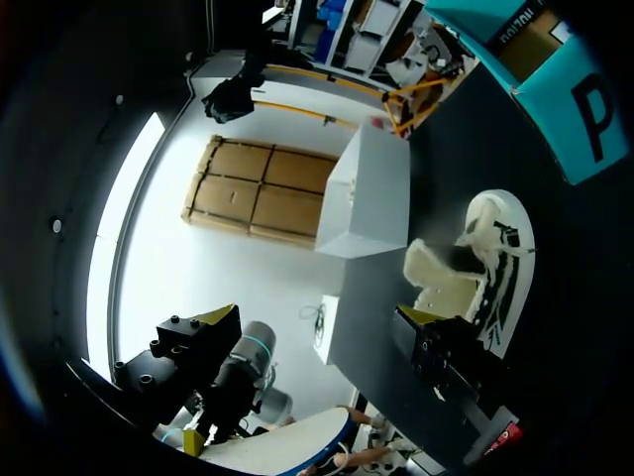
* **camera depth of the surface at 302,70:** 4.8 ft
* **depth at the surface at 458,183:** 1.0 ft
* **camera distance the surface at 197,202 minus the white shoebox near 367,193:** 3.4 ft
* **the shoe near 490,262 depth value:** 0.5 ft
